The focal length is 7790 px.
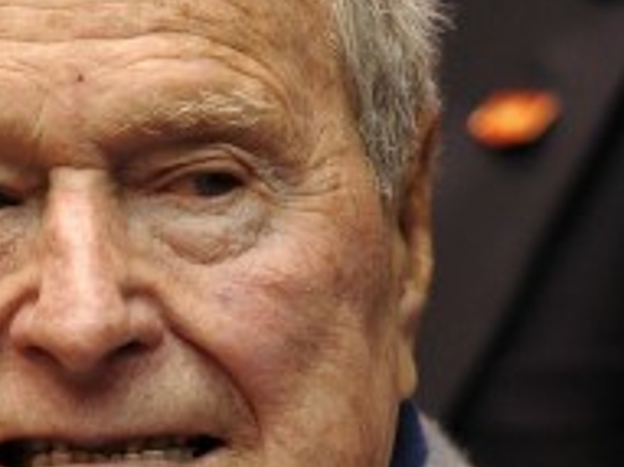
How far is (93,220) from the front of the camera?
4.76 metres

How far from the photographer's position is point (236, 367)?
4.77 m

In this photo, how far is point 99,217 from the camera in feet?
15.6

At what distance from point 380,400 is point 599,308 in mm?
1536

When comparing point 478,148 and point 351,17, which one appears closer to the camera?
point 351,17

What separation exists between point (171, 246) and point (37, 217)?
0.09 meters

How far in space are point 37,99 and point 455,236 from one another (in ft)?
5.74

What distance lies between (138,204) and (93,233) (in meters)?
0.09

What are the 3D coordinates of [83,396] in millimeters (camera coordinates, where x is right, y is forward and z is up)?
(-139, 4739, -99)

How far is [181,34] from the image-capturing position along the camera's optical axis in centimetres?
481

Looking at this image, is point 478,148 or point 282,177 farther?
point 478,148

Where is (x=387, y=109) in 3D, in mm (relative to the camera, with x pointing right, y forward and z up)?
(48, 5036, 80)

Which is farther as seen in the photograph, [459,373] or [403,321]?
[459,373]

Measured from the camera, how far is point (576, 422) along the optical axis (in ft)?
21.0

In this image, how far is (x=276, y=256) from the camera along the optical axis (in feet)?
15.9

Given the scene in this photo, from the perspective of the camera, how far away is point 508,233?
6.47m

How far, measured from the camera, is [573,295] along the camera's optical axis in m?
6.45

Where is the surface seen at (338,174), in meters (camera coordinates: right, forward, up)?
(0.02, 4.93, 0.04)

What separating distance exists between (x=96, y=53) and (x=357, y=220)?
0.24 m

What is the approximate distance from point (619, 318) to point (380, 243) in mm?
1472

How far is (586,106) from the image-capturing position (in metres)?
6.52
